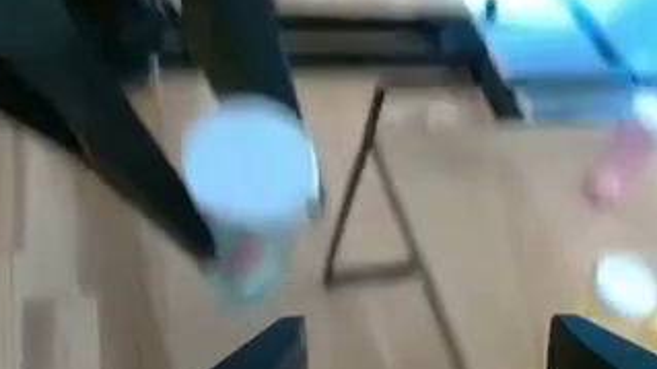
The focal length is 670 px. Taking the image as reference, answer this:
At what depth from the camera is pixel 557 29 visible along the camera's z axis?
2.374m

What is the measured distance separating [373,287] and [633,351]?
0.398 meters

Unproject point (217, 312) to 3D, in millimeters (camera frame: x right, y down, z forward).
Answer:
(-73, 85, 446)

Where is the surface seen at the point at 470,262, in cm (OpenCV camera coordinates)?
(7.0, 3.8, 32.1)

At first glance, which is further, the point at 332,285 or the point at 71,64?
the point at 332,285

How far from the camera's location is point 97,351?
1.356ft

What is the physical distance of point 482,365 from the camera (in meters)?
0.283

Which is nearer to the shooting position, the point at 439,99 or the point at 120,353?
the point at 120,353

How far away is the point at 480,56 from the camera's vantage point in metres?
0.678

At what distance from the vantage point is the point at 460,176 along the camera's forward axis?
36.0 cm

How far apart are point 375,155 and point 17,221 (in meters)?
0.260

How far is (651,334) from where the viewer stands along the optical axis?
0.309 metres

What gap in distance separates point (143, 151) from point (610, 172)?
0.296m

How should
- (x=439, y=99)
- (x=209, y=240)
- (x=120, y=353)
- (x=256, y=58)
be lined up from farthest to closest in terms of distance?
(x=439, y=99), (x=120, y=353), (x=256, y=58), (x=209, y=240)

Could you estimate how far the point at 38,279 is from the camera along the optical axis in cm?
44.1

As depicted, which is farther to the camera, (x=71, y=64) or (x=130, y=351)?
(x=130, y=351)

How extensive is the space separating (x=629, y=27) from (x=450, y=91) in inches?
84.42

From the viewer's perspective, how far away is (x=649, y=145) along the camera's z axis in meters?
0.335

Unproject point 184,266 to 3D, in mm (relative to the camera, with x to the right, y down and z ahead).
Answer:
(-98, 57, 466)

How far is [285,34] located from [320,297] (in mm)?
287

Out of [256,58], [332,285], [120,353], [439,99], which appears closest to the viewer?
[256,58]

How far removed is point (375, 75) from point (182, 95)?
0.184 metres

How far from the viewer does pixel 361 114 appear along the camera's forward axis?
605 mm
